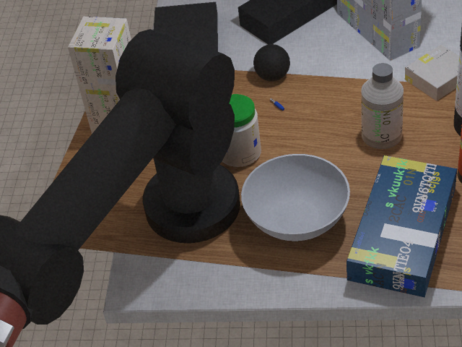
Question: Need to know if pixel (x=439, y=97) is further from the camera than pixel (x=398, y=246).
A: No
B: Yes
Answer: B

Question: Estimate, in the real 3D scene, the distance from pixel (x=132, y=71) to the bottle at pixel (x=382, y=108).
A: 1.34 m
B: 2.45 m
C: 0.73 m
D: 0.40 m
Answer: D

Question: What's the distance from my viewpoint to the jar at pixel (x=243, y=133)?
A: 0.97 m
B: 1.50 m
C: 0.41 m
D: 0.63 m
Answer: B

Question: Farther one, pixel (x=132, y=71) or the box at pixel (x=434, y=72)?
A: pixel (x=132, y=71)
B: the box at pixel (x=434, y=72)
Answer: B

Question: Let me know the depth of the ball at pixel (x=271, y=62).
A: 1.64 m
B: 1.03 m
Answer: A

